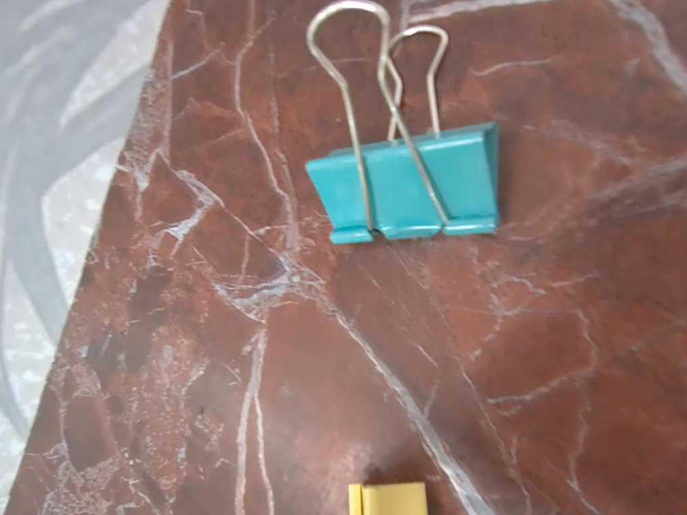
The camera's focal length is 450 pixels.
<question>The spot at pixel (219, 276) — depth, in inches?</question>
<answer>It's about 6.9 in away.</answer>
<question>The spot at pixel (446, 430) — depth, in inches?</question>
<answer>It's about 4.9 in away.</answer>
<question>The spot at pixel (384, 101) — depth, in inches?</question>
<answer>It's about 5.8 in away.</answer>
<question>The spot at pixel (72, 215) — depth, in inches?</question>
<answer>It's about 10.8 in away.</answer>
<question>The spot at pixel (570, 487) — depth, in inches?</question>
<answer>It's about 4.2 in away.</answer>
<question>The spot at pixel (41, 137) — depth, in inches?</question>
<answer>It's about 9.8 in away.</answer>
